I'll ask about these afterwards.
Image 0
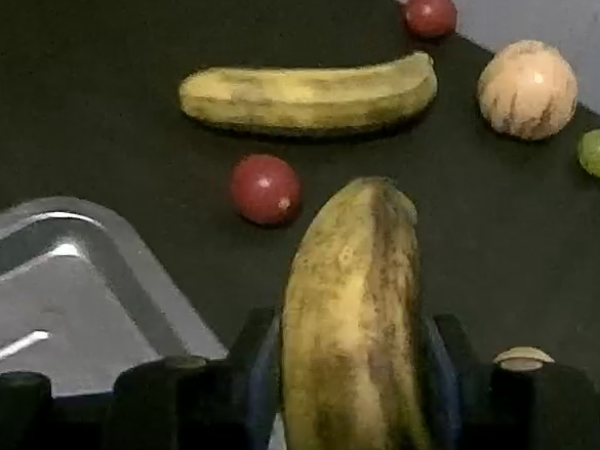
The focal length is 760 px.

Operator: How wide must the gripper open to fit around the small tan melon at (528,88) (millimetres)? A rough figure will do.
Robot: 52 mm
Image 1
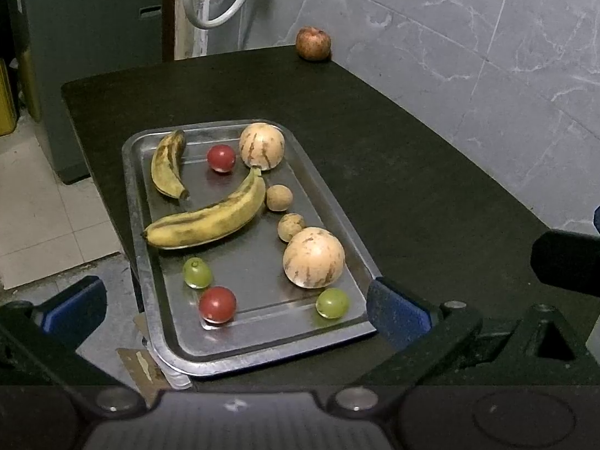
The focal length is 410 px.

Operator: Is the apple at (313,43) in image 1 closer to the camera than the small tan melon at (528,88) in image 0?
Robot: No
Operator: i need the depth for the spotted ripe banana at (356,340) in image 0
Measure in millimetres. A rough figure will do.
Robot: 145 mm
